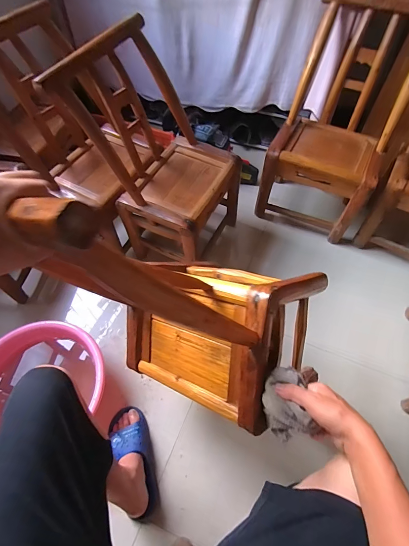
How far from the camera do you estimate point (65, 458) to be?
420 mm

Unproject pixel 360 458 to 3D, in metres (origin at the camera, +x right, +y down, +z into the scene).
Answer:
(0.202, 0.239, 0.378)

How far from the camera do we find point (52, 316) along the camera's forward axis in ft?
3.661

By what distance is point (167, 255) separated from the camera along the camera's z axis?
106.5cm

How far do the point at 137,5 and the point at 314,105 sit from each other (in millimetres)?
790

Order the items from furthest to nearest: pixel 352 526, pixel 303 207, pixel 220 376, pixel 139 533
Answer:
pixel 303 207, pixel 139 533, pixel 220 376, pixel 352 526

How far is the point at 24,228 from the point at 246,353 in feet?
1.250

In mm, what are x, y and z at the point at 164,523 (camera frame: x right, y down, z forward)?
(-98, 607, 708)

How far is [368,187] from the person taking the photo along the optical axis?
0.927 m

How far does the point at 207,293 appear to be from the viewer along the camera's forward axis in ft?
1.823

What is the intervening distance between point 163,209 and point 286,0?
82.0cm

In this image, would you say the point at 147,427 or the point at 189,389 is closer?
the point at 189,389

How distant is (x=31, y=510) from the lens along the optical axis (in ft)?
1.247

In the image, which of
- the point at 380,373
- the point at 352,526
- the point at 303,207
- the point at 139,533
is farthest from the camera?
the point at 303,207

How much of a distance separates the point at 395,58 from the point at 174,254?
1054 mm

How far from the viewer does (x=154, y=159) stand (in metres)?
0.994

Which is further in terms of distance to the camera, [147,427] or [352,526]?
[147,427]

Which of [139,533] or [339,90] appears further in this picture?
[339,90]

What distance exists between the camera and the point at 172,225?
847 millimetres

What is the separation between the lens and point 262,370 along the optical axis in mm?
499

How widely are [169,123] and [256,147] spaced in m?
0.504

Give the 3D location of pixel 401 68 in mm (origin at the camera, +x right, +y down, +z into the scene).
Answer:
(704, -727, 1041)

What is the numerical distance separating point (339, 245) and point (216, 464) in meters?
0.888
